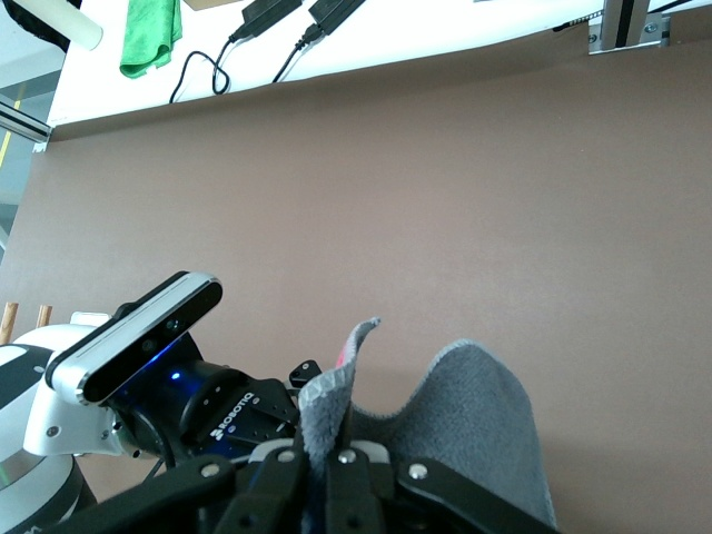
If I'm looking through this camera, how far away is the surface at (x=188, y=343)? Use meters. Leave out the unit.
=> 0.27
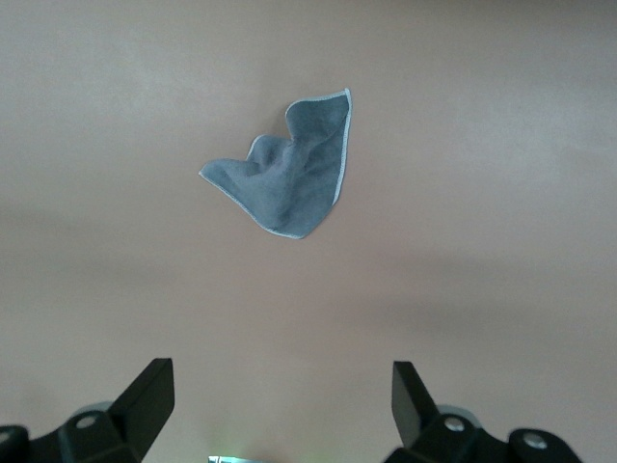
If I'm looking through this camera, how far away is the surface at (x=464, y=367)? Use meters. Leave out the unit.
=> 0.64
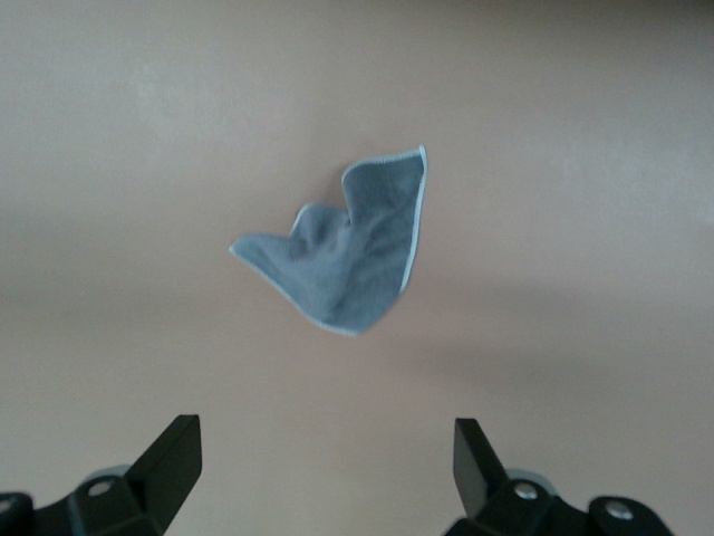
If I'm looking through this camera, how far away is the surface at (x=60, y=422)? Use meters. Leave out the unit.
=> 0.57
